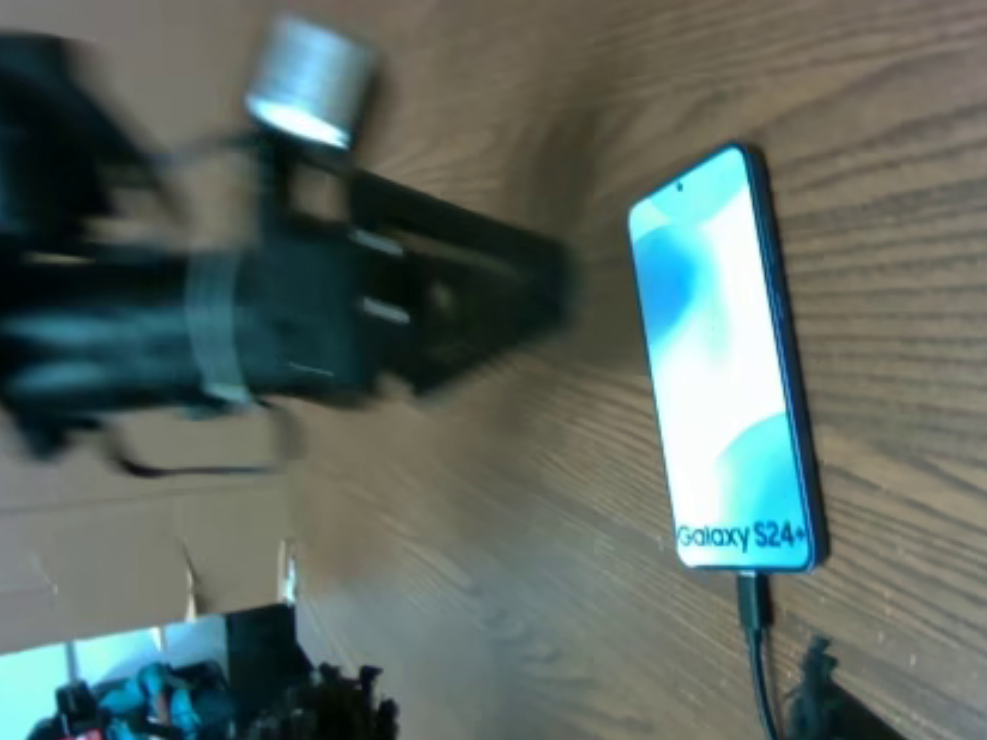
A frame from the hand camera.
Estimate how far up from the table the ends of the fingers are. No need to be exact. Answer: approx. 173 millimeters
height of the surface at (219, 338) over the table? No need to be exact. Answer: approx. 174 millimeters
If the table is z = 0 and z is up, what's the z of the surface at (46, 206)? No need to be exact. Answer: approx. 218 millimeters
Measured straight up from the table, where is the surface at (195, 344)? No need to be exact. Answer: approx. 180 millimeters
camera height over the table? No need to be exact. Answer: approx. 224 millimeters
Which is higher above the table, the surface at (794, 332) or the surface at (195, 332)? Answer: the surface at (195, 332)
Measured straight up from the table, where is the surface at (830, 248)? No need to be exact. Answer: approx. 0 millimeters
